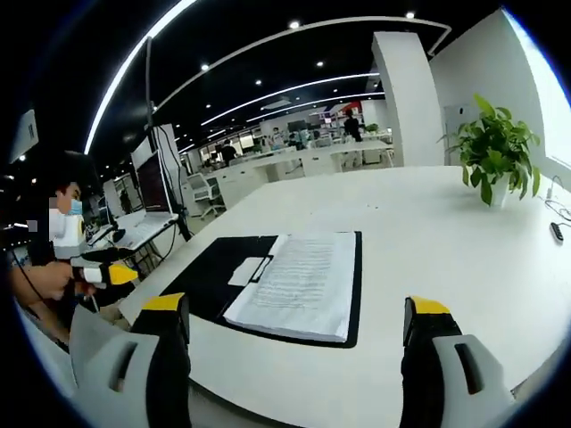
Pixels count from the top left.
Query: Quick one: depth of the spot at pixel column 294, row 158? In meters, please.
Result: 2.63 m
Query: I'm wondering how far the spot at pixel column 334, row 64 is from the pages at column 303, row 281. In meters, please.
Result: 5.20 m
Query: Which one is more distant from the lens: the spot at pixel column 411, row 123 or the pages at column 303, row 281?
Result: the spot at pixel column 411, row 123
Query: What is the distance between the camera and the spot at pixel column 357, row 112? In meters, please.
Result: 5.57 m
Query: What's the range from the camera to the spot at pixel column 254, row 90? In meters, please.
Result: 4.14 m
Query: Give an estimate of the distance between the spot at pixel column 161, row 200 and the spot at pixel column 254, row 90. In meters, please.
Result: 4.94 m
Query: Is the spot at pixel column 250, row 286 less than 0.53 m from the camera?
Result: yes
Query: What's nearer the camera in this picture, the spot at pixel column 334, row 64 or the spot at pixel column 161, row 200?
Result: the spot at pixel column 161, row 200
